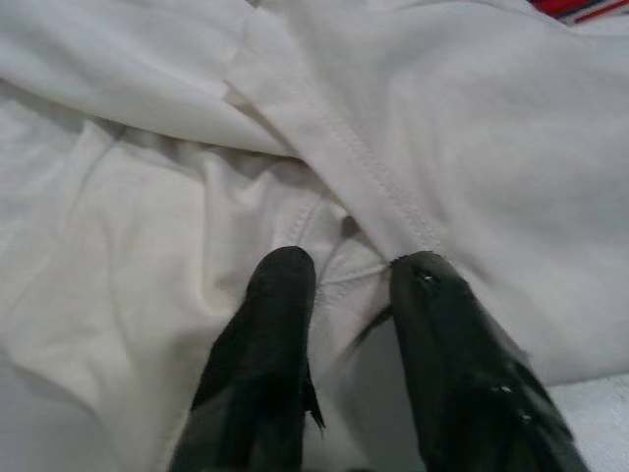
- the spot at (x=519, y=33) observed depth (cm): 11.0
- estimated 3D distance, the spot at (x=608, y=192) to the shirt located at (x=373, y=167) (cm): 5.7
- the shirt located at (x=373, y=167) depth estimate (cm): 10.6
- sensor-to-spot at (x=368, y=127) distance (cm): 10.8
